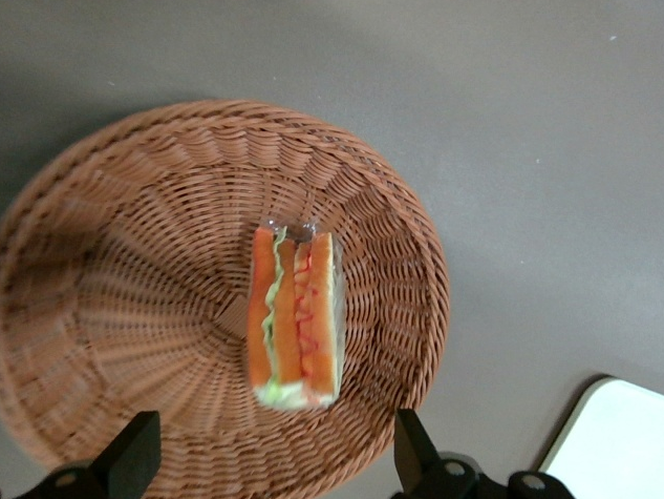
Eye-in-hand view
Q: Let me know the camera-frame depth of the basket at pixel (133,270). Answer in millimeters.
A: 270 mm or so.
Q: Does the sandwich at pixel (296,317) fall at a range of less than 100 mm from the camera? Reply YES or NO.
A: NO
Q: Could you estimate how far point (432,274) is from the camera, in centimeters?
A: Maybe 27.7 cm.
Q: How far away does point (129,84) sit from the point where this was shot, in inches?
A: 10.0 in from the camera.
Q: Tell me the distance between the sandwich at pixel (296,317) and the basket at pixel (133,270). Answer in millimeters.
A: Close to 127 mm.
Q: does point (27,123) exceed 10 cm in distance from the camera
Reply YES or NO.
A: YES
